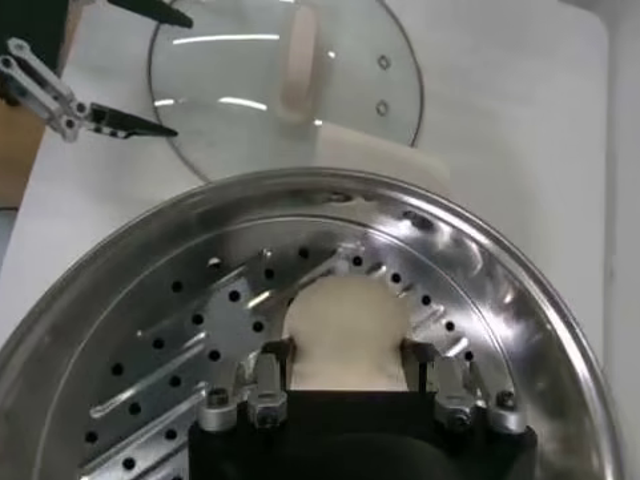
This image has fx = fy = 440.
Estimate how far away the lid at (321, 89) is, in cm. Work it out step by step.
True size ~ 27.3 cm
Edge pixels: (152, 89), (421, 89)
Size in the image = 421 - 152 = 269 px
Distance = focal length * true size / size in the image = 440 * 27.3 / 269 = 44.7 cm
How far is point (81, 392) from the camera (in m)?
0.226
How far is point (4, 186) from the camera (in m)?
1.064
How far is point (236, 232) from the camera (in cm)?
25.2
